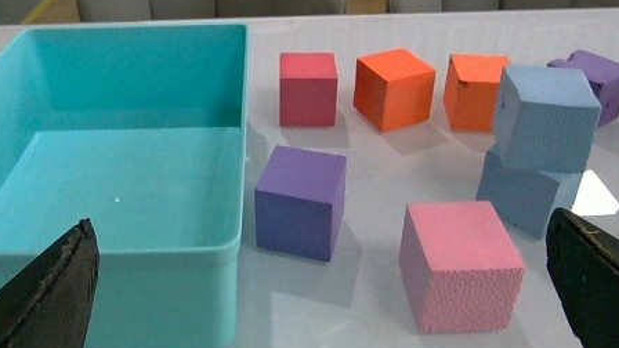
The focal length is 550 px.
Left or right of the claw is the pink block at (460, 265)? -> right
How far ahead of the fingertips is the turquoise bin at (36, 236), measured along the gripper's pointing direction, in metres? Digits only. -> 0.256
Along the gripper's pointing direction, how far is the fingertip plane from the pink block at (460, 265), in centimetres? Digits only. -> 16.1
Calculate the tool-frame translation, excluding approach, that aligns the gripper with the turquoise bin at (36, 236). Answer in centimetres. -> 18.9 left / 25.3 down
